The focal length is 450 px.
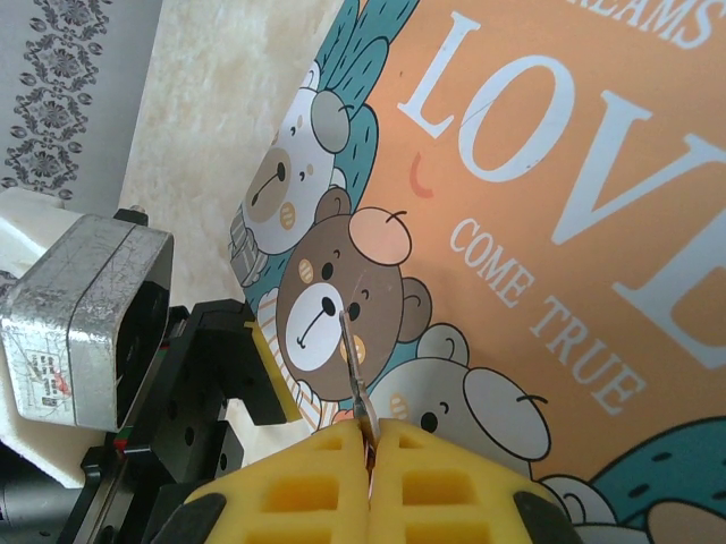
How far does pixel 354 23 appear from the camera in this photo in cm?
12.5

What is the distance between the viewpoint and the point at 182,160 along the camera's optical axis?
1.302ft

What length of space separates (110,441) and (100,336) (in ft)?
0.223

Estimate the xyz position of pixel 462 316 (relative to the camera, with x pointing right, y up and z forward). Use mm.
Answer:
(20, -8, 90)

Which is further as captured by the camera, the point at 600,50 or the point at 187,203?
the point at 187,203

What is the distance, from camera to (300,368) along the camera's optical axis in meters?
0.127

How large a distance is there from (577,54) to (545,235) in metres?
0.032

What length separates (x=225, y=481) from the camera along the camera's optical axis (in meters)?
0.068

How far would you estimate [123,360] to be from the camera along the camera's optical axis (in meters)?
0.108

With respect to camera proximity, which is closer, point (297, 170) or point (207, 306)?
point (297, 170)

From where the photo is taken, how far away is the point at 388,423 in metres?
0.088

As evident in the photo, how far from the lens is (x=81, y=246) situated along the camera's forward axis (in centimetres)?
10.7

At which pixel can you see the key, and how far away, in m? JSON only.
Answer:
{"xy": [353, 363], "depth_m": 0.103}

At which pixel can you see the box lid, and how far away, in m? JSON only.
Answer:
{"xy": [545, 192], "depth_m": 0.080}

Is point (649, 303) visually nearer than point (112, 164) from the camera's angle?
Yes

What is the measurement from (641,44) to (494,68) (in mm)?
28

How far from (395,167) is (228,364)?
115mm

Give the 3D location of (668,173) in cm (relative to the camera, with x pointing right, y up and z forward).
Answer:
(4.7, 1.6, 6.7)

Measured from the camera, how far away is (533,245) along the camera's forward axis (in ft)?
0.266
